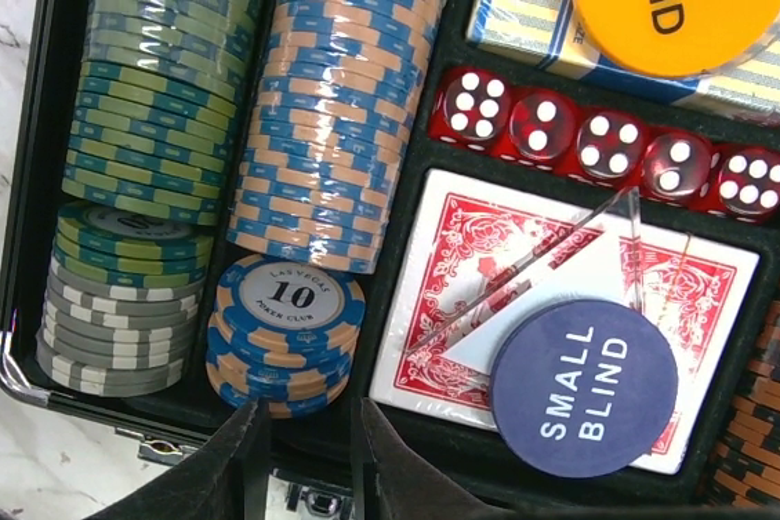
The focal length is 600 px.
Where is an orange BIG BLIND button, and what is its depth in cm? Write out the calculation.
Pixel: (666, 37)
Edges: (592, 38), (772, 38)
Size in pixels = 772 - 592 = 180 px
Real size ≈ 4.2 cm
Distance from the camera = focal length · real size / size in pixels = 600 · 4.2 / 180 = 14.0 cm
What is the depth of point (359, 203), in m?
0.140
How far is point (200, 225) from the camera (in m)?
0.155
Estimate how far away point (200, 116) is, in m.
0.140
